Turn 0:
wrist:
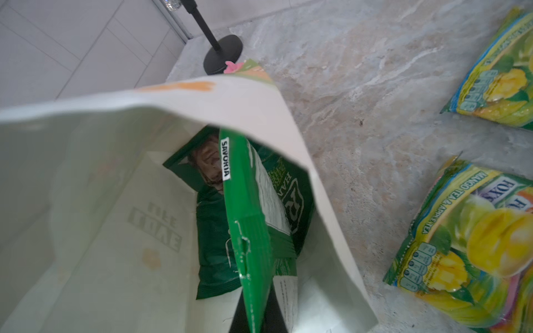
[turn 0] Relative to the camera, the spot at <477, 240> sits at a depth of 15 cm.
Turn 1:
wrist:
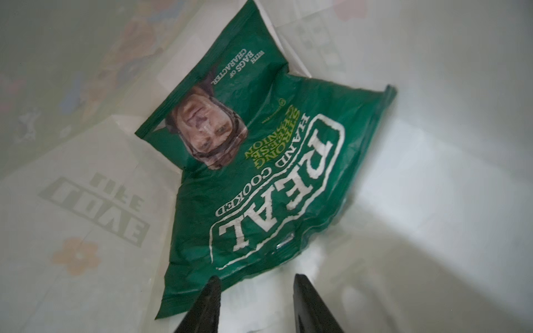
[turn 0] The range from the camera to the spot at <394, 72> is 26 cm.
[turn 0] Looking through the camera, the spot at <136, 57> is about 59 cm away.
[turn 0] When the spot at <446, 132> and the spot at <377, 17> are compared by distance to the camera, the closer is the spot at <446, 132>.
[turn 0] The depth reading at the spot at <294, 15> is 42 cm.
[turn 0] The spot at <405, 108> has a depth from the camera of 24 cm.
